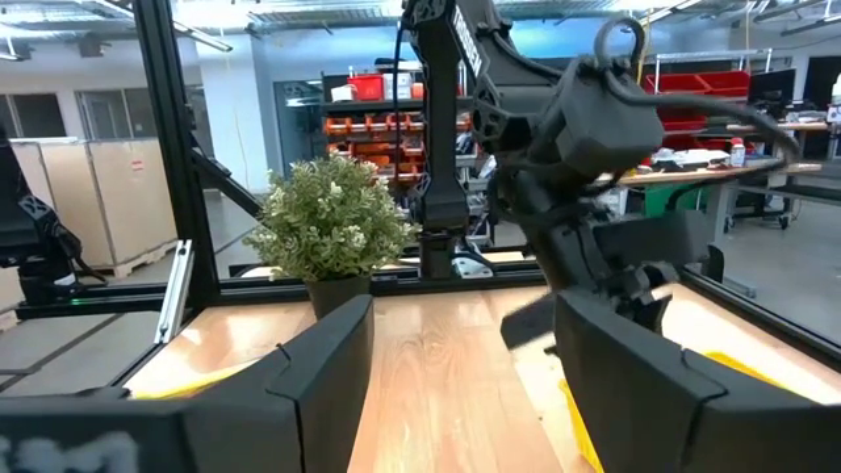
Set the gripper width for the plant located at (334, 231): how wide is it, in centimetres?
17 cm.
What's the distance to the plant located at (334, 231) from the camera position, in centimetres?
46 cm.
